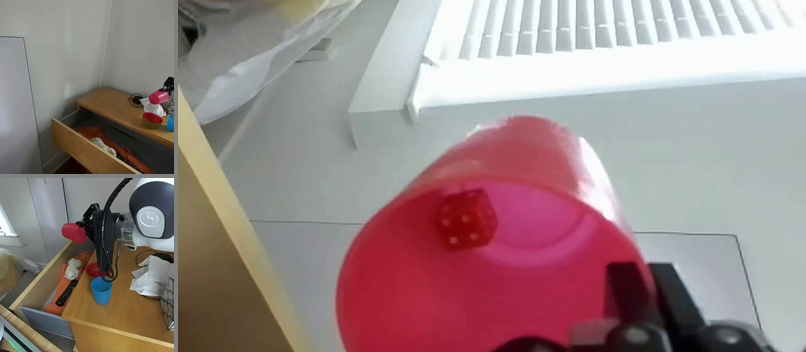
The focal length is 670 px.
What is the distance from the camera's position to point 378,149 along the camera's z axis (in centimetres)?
144.9

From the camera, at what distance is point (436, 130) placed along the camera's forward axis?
142.7cm

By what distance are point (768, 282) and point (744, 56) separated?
514 millimetres

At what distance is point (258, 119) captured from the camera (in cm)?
167.2

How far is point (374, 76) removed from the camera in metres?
1.536

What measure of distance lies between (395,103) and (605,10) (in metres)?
0.517

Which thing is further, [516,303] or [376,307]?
[516,303]

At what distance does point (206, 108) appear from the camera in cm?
97.9

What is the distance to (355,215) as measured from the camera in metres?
1.272

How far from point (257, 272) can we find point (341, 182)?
79.2cm

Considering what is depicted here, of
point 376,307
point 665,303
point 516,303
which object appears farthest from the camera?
point 516,303

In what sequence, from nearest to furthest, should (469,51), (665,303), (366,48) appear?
(665,303), (469,51), (366,48)

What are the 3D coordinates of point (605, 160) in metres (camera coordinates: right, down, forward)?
(0.218, -0.028, 1.298)

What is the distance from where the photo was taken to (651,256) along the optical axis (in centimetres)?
107.0

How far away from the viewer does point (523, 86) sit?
137.4 centimetres

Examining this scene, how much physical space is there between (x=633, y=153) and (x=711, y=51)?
264mm

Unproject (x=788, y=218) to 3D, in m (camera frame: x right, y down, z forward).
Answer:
(0.488, 0.069, 1.088)

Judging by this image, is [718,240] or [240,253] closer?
[240,253]

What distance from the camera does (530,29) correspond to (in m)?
1.518

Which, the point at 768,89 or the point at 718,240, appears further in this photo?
the point at 768,89

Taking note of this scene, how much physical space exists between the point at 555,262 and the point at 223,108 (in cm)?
89.6

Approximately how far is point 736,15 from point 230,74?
40.17 inches

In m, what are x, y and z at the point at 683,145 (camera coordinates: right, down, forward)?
(0.368, -0.059, 1.289)
